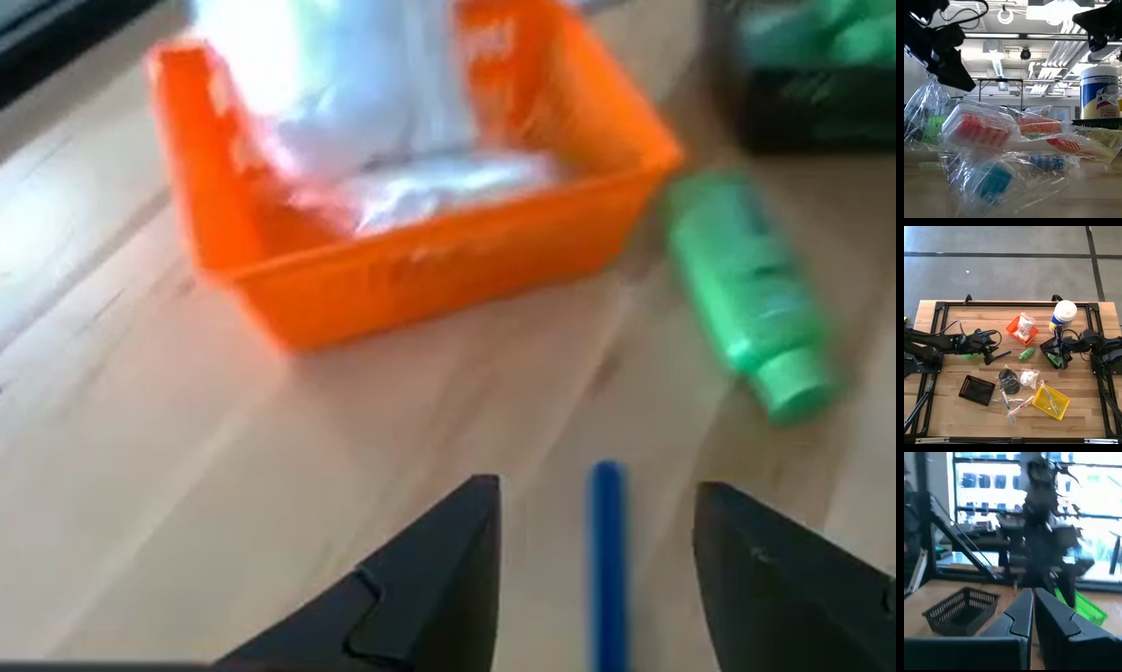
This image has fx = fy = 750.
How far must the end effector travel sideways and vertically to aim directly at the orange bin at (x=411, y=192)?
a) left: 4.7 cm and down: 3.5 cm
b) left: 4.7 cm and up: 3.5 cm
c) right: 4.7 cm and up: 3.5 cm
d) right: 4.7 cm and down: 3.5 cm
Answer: b)
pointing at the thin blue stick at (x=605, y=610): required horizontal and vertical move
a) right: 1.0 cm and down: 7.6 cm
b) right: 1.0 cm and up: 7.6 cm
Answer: a)
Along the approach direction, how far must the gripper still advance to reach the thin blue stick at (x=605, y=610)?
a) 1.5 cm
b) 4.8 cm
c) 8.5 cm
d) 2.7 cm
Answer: c)
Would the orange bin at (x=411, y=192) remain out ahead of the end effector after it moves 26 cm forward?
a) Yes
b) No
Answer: b)
